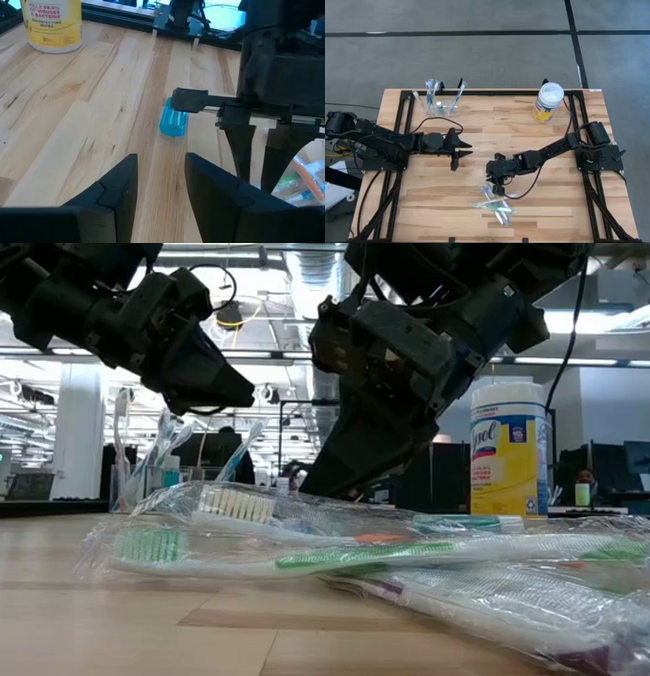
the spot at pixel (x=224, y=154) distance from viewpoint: 30.2 centimetres
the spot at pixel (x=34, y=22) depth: 36.6 centimetres
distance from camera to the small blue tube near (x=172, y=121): 30.3 centimetres
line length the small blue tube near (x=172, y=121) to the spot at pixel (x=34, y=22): 30.2 centimetres
